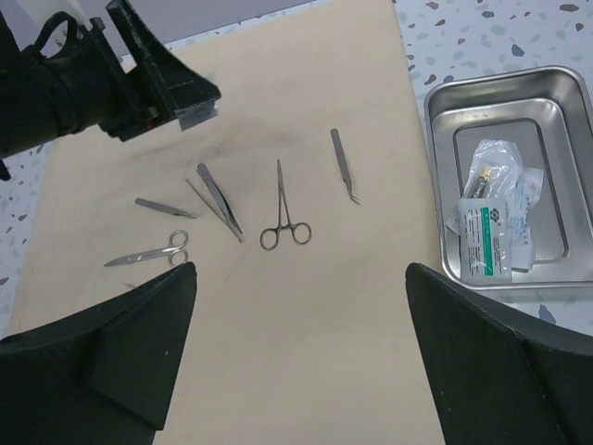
My fingers vs the tray at pixel (536, 108): how far apart, left to right, in mm? Use a full sentence. Laterally, the tray at pixel (536, 108) lies away from the gripper tips by 271 millimetres right.
how far sideways is the scissors at pixel (293, 227) from the tool tip
Answer in mm. Use a full sentence. Compared with the fingertips, the scissors at pixel (293, 227) sits off to the side by 12 millimetres left.
Relative to my gripper, is the white packet at pixel (485, 235) on the left or the right? Use a full sentence. From the hand's current position, the white packet at pixel (485, 235) is to the right.
